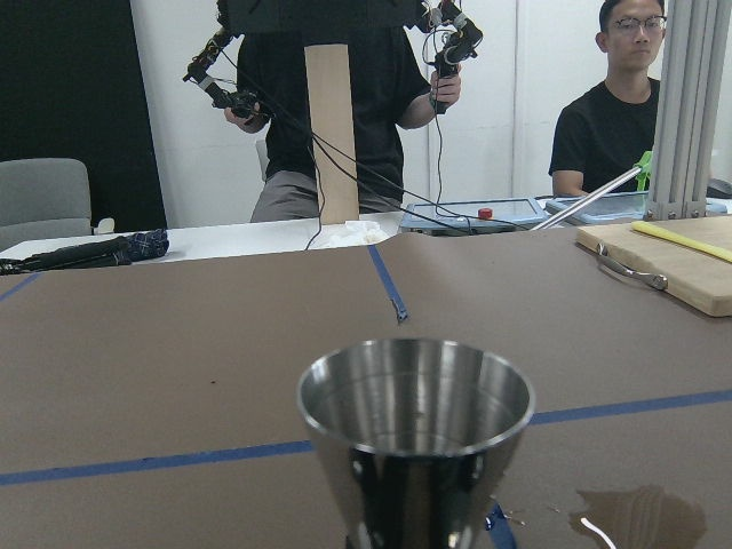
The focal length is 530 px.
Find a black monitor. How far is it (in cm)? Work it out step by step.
Location: (324, 22)
Edges: (229, 22), (414, 22)
Span in pixels = 414 − 229 = 185 px
Real span ≈ 39.4 cm
Distance = focal length × real span / span in pixels = 530 × 39.4 / 185 = 112.9 cm
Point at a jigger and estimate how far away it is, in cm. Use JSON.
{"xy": [423, 469], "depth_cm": 15.9}
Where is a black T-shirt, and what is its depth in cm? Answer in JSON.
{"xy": [603, 134], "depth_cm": 168.1}
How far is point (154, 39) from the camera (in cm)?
224.6
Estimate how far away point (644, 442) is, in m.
0.28
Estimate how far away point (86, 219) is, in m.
2.19
